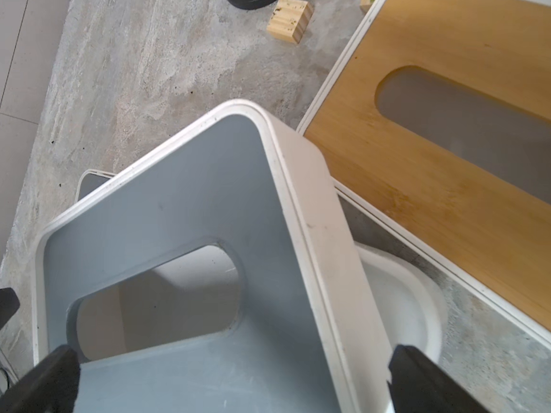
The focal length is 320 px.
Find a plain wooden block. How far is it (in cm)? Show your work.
Location: (288, 23)
Edge pixels: (273, 12), (307, 25)
Apparent size = sqrt((307 - 273)**2 + (25 - 12)**2) = 36 px
Physical size ~ 3.4 cm
Depth = focal length * physical size / apparent size = 320 * 3.4 / 36 = 30.2 cm
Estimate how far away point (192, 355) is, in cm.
12.7
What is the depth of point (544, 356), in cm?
17.4
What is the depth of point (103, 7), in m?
0.50
